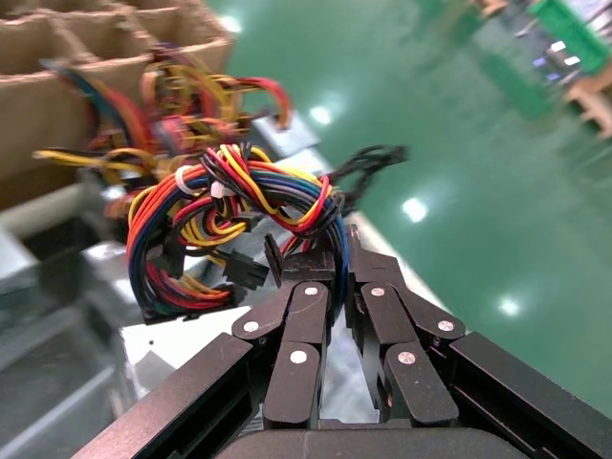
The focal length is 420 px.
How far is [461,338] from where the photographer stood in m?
0.10

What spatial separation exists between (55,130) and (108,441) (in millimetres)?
455

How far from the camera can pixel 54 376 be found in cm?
40.1

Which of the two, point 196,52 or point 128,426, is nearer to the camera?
point 128,426

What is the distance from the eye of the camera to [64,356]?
0.41 m

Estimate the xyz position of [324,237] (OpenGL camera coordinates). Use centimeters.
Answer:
(0.6, -0.3, -14.1)

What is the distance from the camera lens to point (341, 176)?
539mm

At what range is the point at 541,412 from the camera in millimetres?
77

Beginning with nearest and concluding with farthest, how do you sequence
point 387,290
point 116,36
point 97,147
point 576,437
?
point 576,437 → point 387,290 → point 97,147 → point 116,36

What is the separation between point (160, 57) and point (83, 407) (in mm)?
360

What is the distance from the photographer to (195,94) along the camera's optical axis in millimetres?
482

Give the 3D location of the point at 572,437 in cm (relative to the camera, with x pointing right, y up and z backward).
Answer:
(4.7, -3.6, -7.1)

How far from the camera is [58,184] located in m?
0.49

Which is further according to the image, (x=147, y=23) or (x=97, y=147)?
(x=147, y=23)

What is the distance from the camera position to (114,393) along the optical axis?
41.8cm

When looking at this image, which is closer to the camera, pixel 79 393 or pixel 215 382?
pixel 215 382

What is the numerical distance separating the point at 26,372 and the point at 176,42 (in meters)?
0.46

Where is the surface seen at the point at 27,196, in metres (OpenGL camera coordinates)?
(-0.309, 0.037, -0.462)

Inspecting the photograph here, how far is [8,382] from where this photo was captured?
0.38 m

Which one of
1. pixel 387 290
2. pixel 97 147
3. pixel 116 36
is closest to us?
pixel 387 290

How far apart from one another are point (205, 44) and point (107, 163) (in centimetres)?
26.9

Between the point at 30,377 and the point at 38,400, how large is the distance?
0.92 inches
